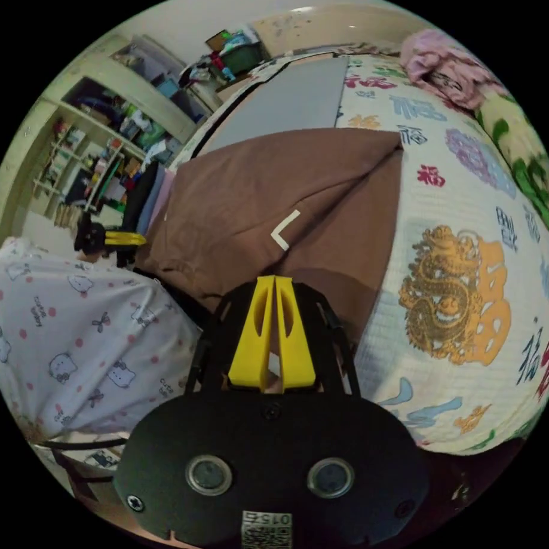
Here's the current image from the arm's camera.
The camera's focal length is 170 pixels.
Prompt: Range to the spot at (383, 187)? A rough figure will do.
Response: Roughly 209 millimeters.

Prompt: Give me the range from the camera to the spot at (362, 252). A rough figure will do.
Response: Roughly 207 millimeters.

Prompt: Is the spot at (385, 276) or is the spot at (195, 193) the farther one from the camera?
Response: The spot at (195, 193).

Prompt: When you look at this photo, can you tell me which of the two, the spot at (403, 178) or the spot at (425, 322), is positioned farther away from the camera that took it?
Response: The spot at (403, 178).

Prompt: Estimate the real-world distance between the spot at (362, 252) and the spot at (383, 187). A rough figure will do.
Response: Roughly 116 millimeters.

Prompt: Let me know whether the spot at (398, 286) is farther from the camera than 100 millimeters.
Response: Yep.

